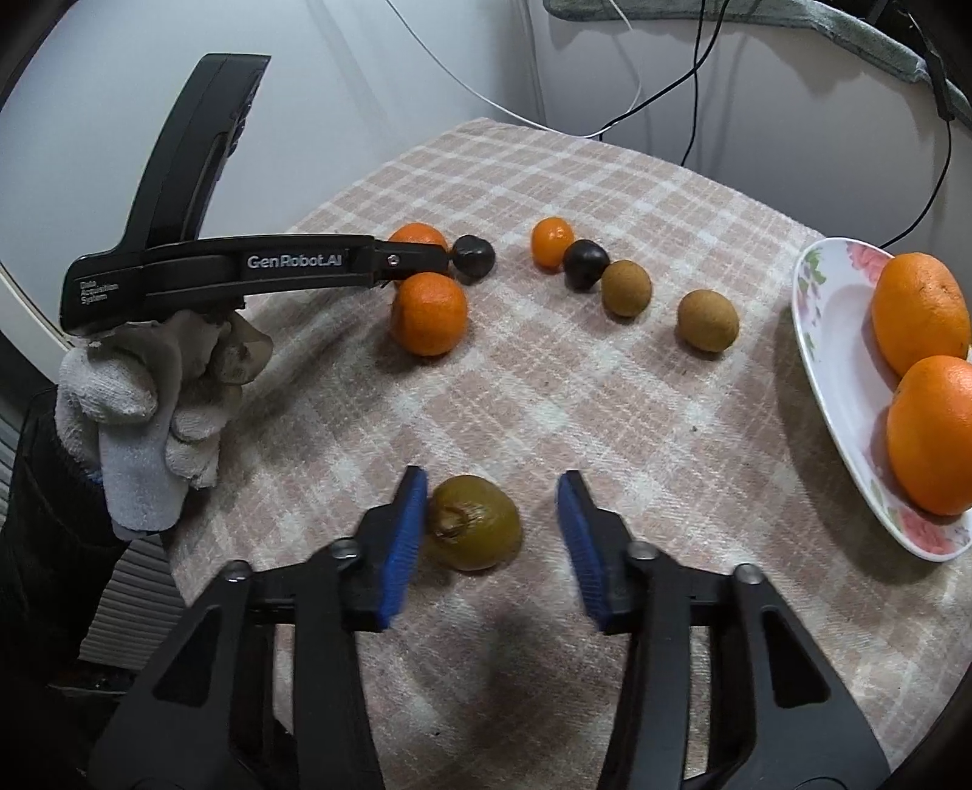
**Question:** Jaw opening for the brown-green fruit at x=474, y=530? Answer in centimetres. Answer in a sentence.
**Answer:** The span of the brown-green fruit at x=474, y=530 from edge to edge is 2.9 centimeters.

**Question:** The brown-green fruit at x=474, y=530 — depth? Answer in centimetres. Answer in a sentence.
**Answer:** The scene depth at the brown-green fruit at x=474, y=530 is 10.1 centimeters.

